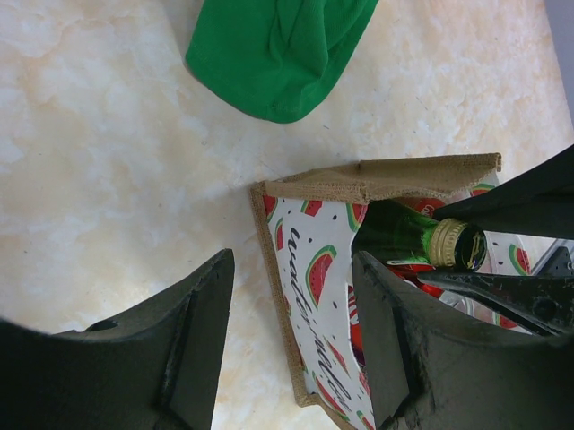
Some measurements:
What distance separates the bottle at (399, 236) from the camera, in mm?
That's 198 mm.

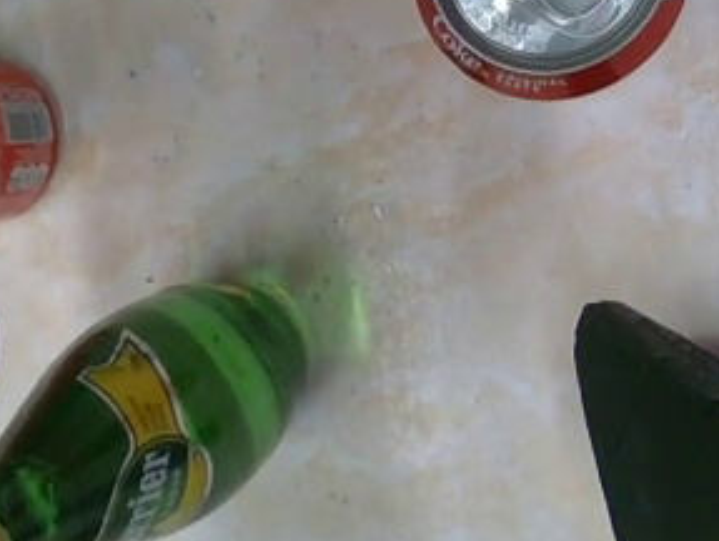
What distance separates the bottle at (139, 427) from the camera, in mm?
That's 251 mm.

